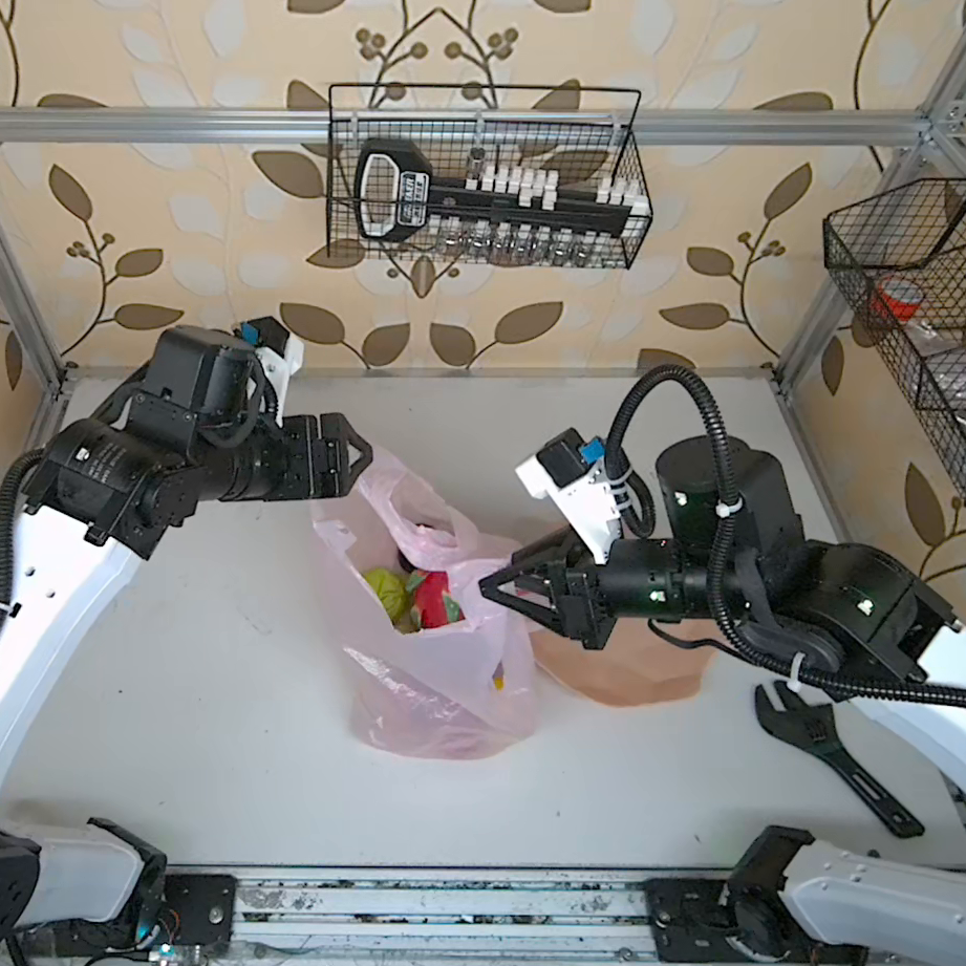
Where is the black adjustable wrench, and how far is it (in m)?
(792, 724), 0.868 m
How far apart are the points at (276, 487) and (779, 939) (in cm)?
57.4
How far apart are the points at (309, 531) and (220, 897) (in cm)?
38.8
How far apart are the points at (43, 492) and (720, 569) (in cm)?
40.8
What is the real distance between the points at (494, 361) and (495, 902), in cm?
76.6
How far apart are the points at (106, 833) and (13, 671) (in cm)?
32.7
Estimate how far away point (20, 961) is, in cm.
72.9
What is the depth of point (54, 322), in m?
1.20
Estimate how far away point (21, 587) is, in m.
0.43
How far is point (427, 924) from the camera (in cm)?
76.1
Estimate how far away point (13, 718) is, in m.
0.40
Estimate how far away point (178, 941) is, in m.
0.74
